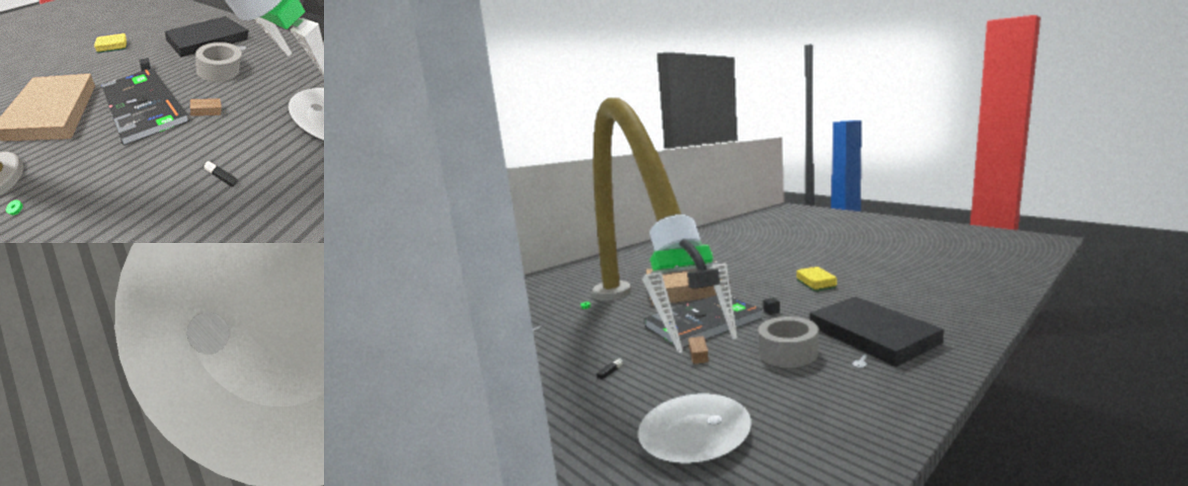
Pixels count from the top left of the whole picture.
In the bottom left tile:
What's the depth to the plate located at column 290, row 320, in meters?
about 0.189 m
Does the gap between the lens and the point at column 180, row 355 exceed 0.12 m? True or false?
true
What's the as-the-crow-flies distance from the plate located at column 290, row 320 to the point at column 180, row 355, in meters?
about 0.058 m
